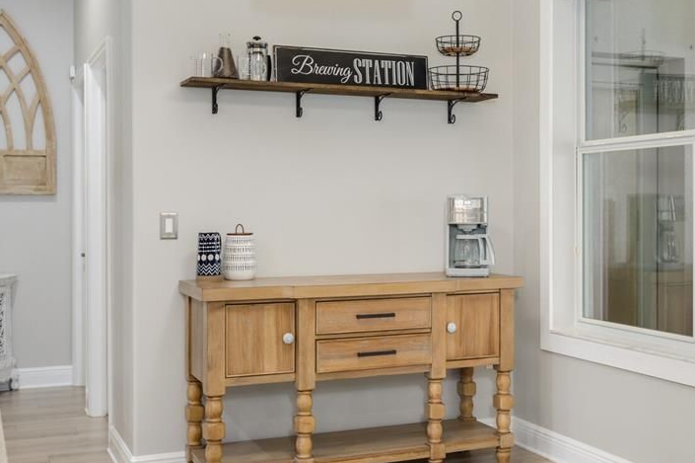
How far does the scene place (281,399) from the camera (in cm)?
415

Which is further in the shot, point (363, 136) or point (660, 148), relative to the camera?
point (363, 136)

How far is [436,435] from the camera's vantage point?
388 cm

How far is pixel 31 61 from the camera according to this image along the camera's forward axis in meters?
6.16

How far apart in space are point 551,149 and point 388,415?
1.46 metres

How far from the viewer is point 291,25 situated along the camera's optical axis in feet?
13.6

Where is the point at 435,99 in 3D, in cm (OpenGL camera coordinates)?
(42, 63, -435)

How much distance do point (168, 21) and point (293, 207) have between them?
965 millimetres

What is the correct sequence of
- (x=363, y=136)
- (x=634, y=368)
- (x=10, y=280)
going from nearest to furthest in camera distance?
1. (x=634, y=368)
2. (x=363, y=136)
3. (x=10, y=280)

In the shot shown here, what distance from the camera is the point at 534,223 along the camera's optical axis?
4.32 m

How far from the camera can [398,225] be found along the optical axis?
434cm

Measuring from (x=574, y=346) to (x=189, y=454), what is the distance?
1.71 meters

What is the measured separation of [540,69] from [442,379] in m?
1.51

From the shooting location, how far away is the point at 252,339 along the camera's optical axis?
143 inches

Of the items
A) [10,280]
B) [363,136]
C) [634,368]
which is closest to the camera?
[634,368]

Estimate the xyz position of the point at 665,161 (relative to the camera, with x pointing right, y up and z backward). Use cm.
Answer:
(128, 28, -361)

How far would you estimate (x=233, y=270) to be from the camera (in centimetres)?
385

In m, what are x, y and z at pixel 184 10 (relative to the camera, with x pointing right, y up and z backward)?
(-0.69, 0.95, -3.96)

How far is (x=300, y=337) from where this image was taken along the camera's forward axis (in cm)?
367

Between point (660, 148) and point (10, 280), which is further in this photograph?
point (10, 280)

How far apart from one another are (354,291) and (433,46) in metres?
1.37

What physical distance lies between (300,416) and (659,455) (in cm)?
142
